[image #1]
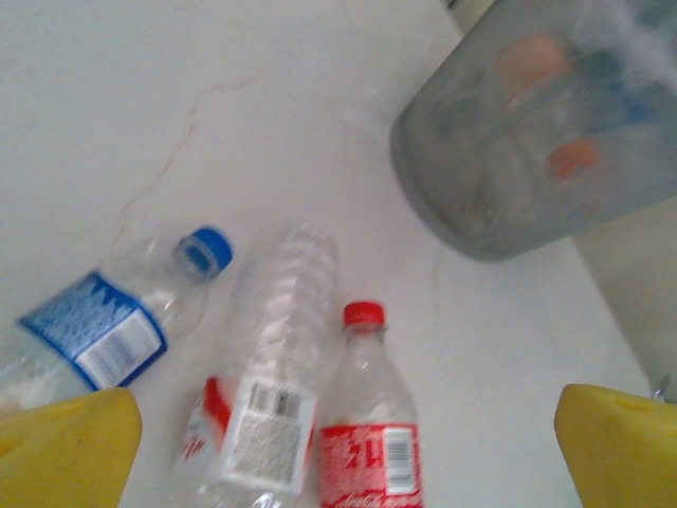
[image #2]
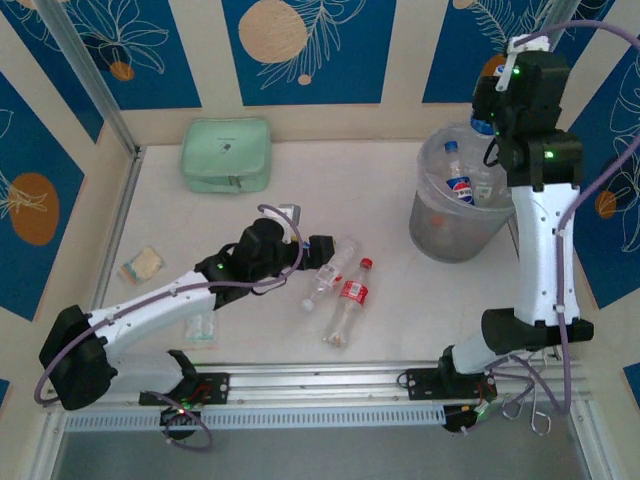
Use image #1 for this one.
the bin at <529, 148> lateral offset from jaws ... 0.153 meters to the right
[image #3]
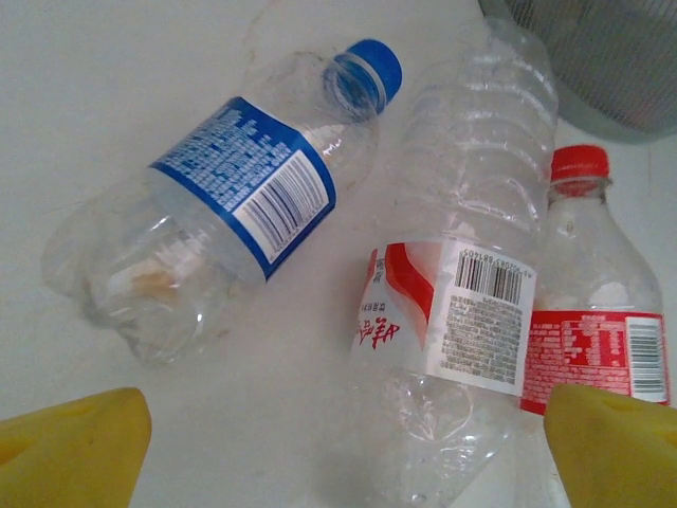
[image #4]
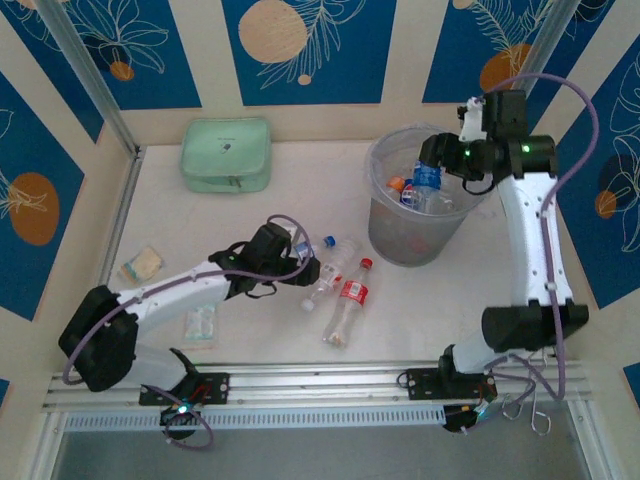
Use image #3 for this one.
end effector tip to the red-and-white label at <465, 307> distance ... 0.069 meters
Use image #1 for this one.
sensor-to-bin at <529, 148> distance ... 0.340 meters
